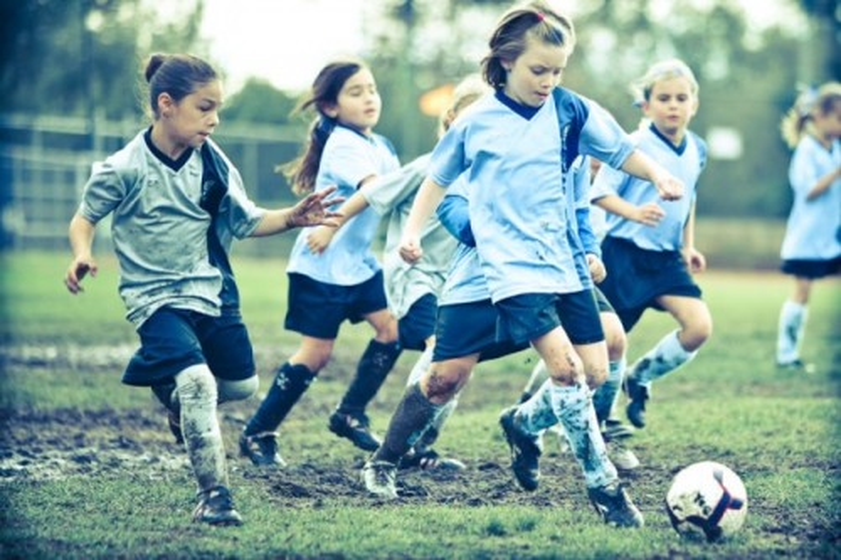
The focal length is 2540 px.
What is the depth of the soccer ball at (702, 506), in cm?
892.2
